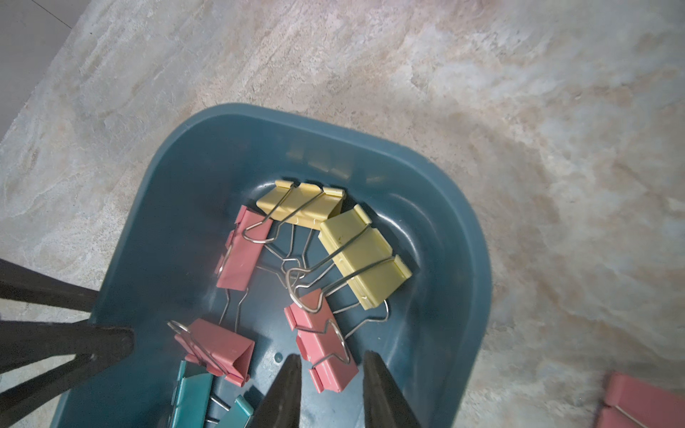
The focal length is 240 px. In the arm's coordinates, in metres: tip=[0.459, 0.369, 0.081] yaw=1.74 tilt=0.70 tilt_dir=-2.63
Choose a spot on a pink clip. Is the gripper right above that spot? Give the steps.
Pink clip: at (322, 352)
Spot straight below the gripper: (357, 334)
Offset right in the picture: about -0.016 m
Offset up in the picture: about -0.006 m
Picture right, in the arm's axes = (cos(yaw), sin(yaw)) = (cos(1.74), sin(1.74)) = (-0.168, 0.986)
Picture up, in the arm's axes = (-sin(yaw), cos(yaw)) = (-0.986, -0.168)
Move = offset right * picture right + offset up * picture up = -0.016 * (-0.168, 0.986) + (-0.006) * (-0.986, -0.168) = (0.009, -0.015) m
Target = tip + move = (0.459, 0.369) + (0.009, -0.015) = (0.468, 0.354) m
Distance to move = sqrt(0.009^2 + (-0.015)^2) = 0.017 m
Lined up (within 0.02 m)? 0.017 < 0.02, so yes
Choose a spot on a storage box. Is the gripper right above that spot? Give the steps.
Storage box: at (177, 222)
Spot straight below the gripper: (357, 334)
Offset right in the picture: about -0.098 m
Offset up in the picture: about 0.059 m
Picture right, in the arm's axes = (cos(yaw), sin(yaw)) = (cos(1.74), sin(1.74)) = (-0.168, 0.986)
Picture up, in the arm's axes = (-sin(yaw), cos(yaw)) = (-0.986, -0.168)
Move = offset right * picture right + offset up * picture up = -0.098 * (-0.168, 0.986) + 0.059 * (-0.986, -0.168) = (-0.042, -0.107) m
Target = tip + move = (0.459, 0.369) + (-0.042, -0.107) = (0.417, 0.262) m
Distance to move = sqrt((-0.042)^2 + (-0.107)^2) = 0.115 m
Lined up (within 0.02 m)? 0.115 >= 0.02, so no
